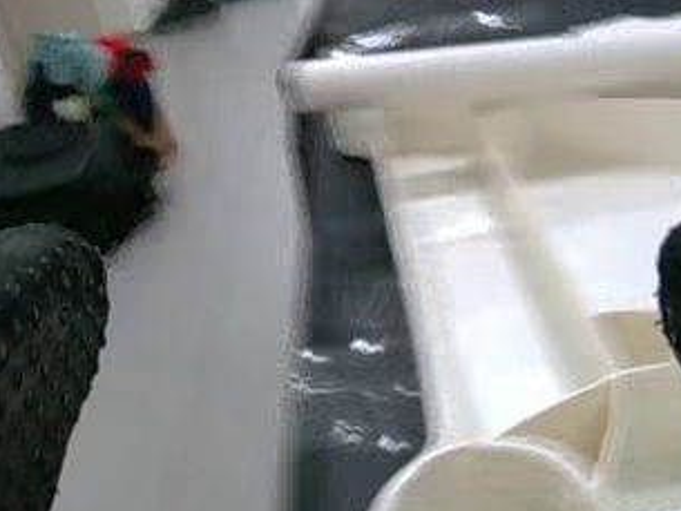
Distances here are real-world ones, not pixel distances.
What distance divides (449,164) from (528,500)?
266 mm

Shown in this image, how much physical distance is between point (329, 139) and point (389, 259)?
0.150 meters

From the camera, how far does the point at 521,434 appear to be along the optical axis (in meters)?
0.236

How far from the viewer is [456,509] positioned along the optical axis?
217 mm

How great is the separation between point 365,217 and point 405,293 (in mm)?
75

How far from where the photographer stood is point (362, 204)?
426 mm

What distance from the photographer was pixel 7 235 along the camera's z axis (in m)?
0.094

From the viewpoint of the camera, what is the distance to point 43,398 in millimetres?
82

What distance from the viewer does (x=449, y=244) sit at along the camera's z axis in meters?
0.385

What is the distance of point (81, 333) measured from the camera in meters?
0.093

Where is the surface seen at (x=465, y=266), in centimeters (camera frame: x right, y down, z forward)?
(5.0, 0.4, 36.7)

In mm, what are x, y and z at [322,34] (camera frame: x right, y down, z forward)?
(-14, -168, 676)

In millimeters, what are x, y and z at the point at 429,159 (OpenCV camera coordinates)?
(46, -50, 469)

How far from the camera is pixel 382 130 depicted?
480 mm

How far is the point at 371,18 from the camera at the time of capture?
68.4 centimetres
